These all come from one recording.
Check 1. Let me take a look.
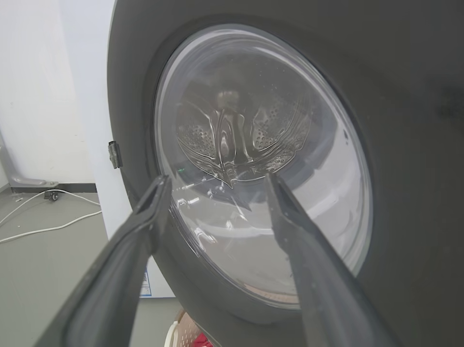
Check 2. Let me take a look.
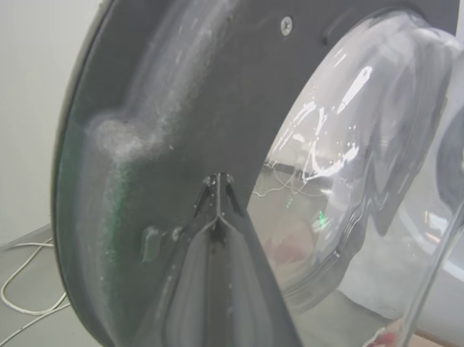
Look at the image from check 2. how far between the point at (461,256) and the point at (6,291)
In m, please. roughly 1.106 metres
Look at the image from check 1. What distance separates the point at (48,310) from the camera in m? roughly 0.595 metres
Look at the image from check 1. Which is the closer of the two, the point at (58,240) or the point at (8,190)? the point at (58,240)
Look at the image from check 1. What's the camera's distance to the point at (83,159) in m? roughly 1.033 metres
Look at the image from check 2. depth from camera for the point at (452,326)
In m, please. roughly 0.481 metres
